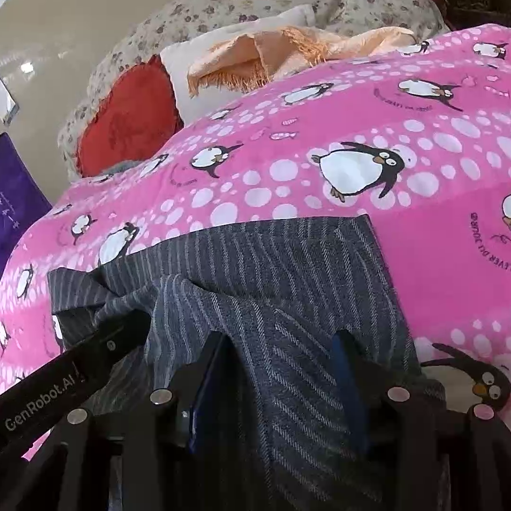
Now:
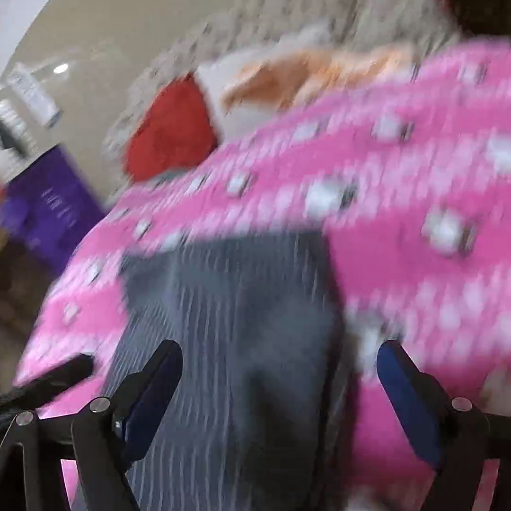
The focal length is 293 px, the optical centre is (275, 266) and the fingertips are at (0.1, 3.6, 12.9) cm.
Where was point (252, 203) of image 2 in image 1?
[234, 181]
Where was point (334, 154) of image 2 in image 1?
[352, 114]
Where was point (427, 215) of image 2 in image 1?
[505, 190]
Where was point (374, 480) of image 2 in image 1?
out of view
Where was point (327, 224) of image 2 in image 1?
[367, 203]
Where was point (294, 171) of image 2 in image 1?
[294, 139]
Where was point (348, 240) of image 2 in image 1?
[401, 224]
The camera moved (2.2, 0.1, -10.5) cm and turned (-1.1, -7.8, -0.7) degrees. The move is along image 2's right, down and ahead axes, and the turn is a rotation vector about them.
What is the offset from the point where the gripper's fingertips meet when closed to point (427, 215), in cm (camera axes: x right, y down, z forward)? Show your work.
Same point in image 1: (505, 190)
Lens distortion: too large to triangulate
Estimated depth ≈ 20.6 cm
Right of the camera ≈ 12.1 cm
Down from the camera ≈ -4.0 cm
Offset = (right, down, depth) - fingertips = (12.1, -4.0, 20.6) - (0.1, 3.6, 12.9) = (12.0, -7.6, 7.7) cm
Would closing now pinch that exact spot? no
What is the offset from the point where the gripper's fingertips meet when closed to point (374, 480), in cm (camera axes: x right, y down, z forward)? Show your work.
Same point in image 1: out of view, so can't triangulate
Estimated depth ≈ 13.2 cm
Right of the camera ≈ 5.9 cm
Down from the camera ≈ 12.7 cm
Offset = (right, down, depth) - fingertips = (5.9, 12.7, 13.2) - (0.1, 3.6, 12.9) = (5.8, 9.1, 0.3) cm
Would closing now pinch that exact spot? no
